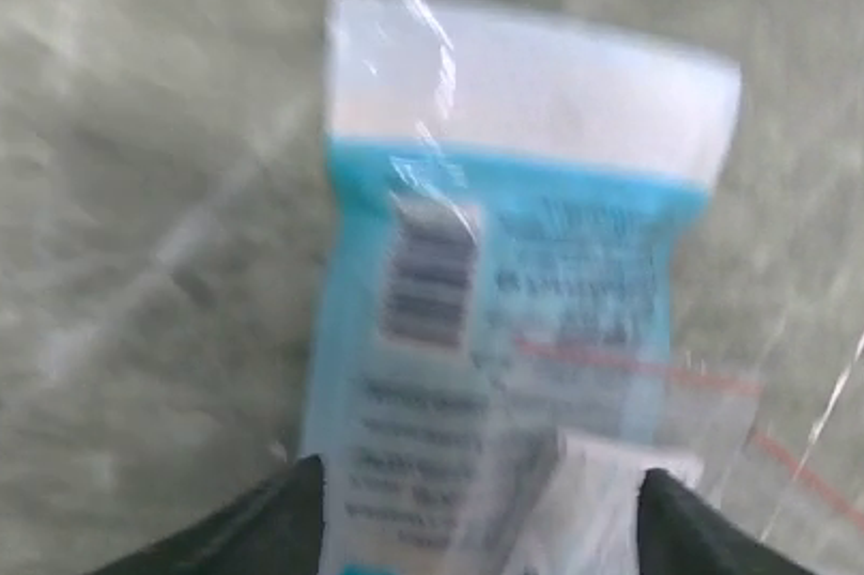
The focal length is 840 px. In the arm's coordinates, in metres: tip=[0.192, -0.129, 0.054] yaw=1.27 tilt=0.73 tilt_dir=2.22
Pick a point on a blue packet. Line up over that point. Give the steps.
Blue packet: at (473, 291)
Spot straight below the gripper: (411, 420)
Offset right in the picture ≈ 0.012 m
Offset up in the picture ≈ 0.028 m
Picture right, in the arm's axes = (cos(yaw), sin(yaw)) = (cos(1.27), sin(1.27)) = (0.296, 0.955)
Picture up, in the arm's axes = (-sin(yaw), cos(yaw)) = (-0.955, 0.296)
Move = offset right × picture right + offset up × picture up = 0.012 × (0.296, 0.955) + 0.028 × (-0.955, 0.296) = (-0.023, 0.020) m
New position = tip + move = (0.192, -0.129) + (-0.023, 0.020) = (0.169, -0.109) m
Distance to move = √((-0.023)² + 0.020²) = 0.030 m
Lined up already (within 0.02 m)? 0.030 ≥ 0.02, so no
